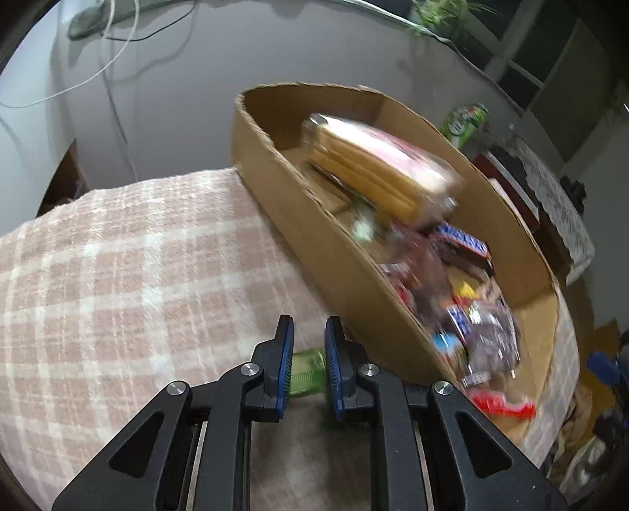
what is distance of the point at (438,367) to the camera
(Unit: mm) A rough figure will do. 69 mm
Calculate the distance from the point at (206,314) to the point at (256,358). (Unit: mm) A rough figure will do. 44 mm
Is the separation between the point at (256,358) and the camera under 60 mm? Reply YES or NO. NO
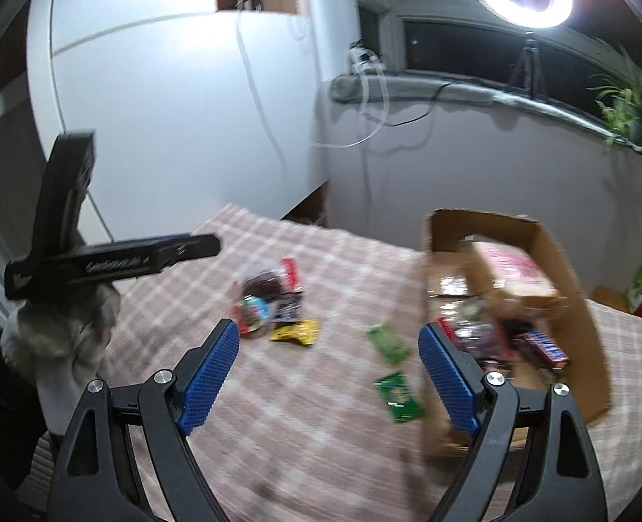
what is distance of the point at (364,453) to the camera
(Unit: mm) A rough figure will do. 158 mm
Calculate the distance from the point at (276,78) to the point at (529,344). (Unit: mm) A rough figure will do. 633 mm
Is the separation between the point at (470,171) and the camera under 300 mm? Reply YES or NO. NO
